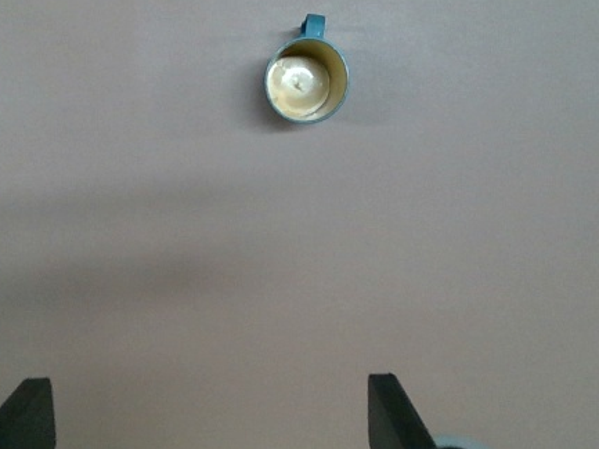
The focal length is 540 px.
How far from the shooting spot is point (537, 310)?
0.687 m

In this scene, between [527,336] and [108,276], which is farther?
[527,336]

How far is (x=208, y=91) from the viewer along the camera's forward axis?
1.948 ft

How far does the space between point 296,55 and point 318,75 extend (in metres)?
0.033

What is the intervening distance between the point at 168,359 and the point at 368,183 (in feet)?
1.069

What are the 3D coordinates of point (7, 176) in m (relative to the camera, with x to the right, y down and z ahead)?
(-0.341, -0.056, 0.593)

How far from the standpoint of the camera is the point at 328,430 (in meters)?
0.699

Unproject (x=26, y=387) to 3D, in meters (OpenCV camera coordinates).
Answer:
(-0.075, 0.045, 0.143)

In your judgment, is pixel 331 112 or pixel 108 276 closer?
pixel 331 112

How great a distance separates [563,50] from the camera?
620 millimetres

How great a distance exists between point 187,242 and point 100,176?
0.421 ft

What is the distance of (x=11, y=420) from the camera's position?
122 mm

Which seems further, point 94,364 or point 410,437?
point 94,364

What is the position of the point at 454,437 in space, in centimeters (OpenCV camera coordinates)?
(19.4, 26.9, 71.6)

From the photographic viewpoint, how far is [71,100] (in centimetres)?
58.1

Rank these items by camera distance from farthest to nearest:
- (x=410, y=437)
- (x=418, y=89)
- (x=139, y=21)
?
(x=418, y=89)
(x=139, y=21)
(x=410, y=437)

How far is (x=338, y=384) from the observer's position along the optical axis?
27.02 inches

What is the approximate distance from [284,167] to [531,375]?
40.5 cm

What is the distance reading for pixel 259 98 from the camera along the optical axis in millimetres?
601

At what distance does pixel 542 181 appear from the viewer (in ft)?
2.137

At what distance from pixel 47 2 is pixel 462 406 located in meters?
0.694

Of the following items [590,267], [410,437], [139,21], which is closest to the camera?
[410,437]

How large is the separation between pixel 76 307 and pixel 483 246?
49.5 centimetres
